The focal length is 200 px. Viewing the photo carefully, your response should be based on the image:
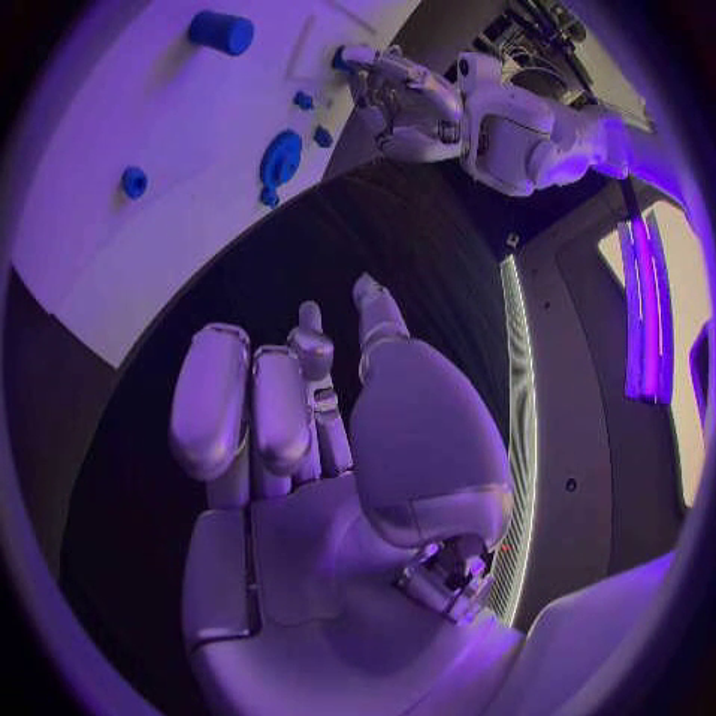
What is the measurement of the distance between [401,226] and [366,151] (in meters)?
0.739

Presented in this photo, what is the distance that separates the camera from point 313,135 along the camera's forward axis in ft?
0.659

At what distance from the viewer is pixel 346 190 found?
90.5 cm

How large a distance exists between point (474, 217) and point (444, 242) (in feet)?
4.528

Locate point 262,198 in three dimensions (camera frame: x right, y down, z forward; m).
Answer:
(-0.121, -0.163, 0.207)

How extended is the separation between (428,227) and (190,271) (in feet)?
4.768

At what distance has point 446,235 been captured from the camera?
4.627 ft

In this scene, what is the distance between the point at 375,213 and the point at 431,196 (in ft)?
2.975

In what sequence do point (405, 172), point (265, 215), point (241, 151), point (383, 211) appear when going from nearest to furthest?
1. point (241, 151)
2. point (265, 215)
3. point (383, 211)
4. point (405, 172)

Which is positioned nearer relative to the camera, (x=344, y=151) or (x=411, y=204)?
(x=344, y=151)

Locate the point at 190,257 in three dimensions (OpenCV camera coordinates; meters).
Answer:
(-0.176, -0.085, 0.157)

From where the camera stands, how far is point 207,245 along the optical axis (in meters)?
0.172

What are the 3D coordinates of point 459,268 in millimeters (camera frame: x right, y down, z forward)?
(785, -553, 1380)

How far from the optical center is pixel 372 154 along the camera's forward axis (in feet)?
1.507

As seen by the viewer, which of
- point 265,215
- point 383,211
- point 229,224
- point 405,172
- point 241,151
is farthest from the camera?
point 405,172

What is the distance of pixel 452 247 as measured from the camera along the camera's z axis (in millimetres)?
1405

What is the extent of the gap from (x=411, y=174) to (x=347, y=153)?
1520 mm

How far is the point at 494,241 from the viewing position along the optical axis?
2.165 metres

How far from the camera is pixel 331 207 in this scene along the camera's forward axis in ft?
2.685

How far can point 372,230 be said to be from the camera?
3.052ft

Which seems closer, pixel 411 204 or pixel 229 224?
pixel 229 224

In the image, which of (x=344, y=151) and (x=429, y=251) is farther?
(x=429, y=251)

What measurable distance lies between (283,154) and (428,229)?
135.4cm
